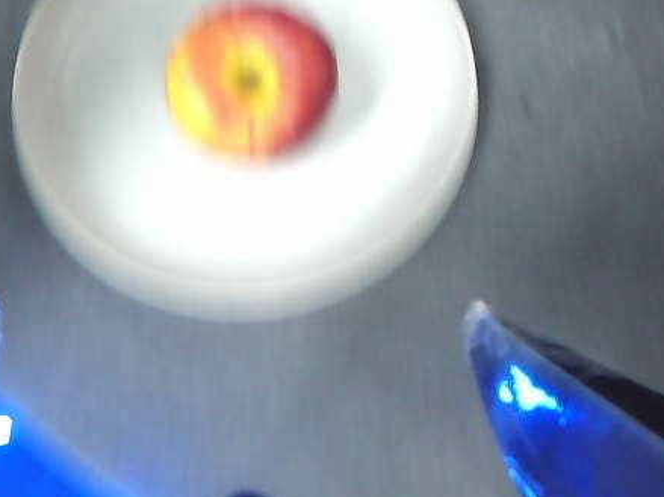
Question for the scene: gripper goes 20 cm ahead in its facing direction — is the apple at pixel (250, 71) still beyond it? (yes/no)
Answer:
no
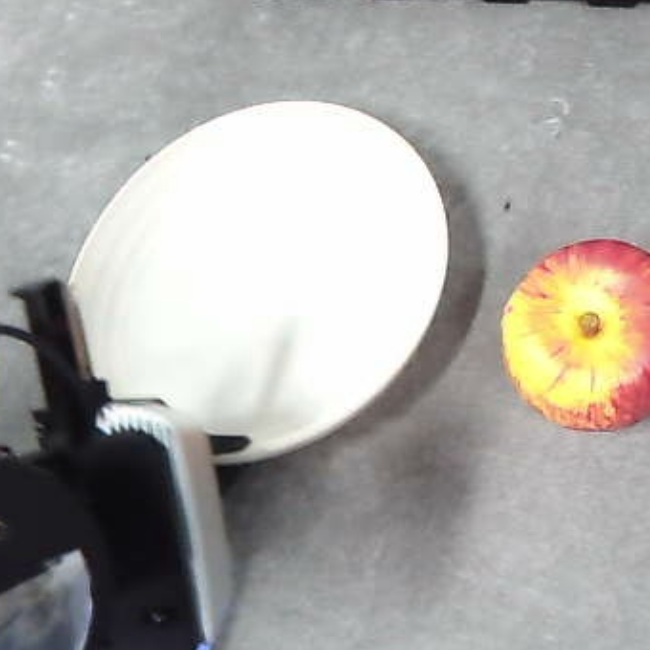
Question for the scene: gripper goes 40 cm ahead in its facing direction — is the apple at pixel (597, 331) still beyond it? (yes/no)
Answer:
no
